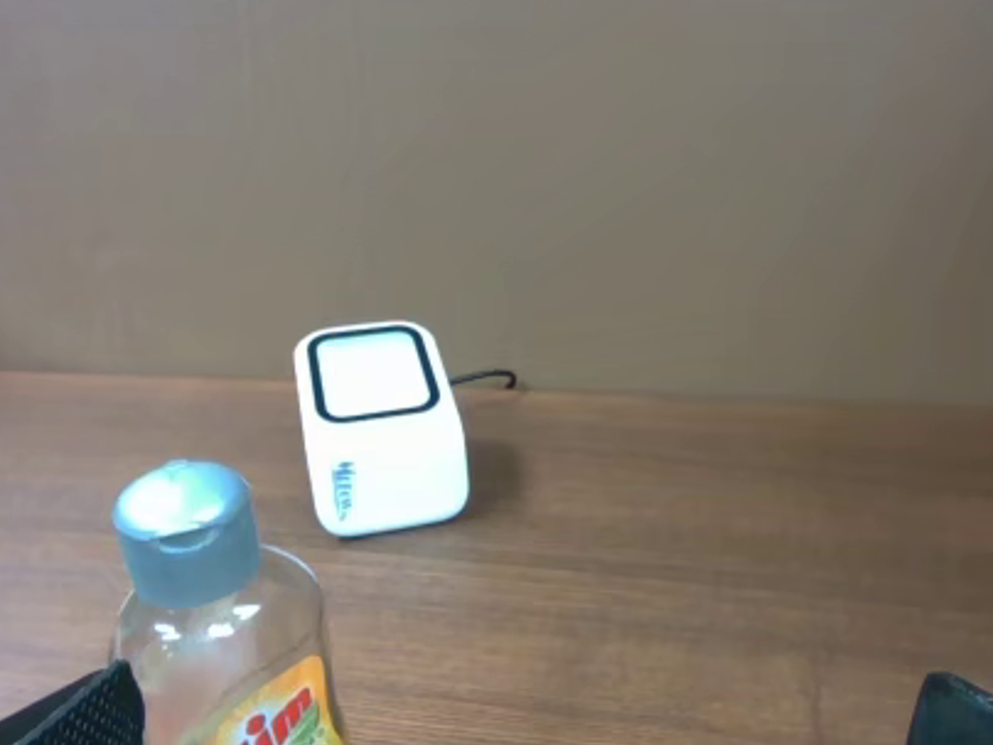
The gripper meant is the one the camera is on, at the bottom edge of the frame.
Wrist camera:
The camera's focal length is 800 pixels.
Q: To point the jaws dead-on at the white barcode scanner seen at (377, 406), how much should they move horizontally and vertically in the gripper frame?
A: The in-plane displacement from the gripper axis to the white barcode scanner seen at (377, 406) amounts to 8.8 centimetres to the left and 11.5 centimetres down.
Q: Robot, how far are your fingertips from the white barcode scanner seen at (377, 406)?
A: The separation between the fingertips and the white barcode scanner seen at (377, 406) measures 38.1 centimetres.
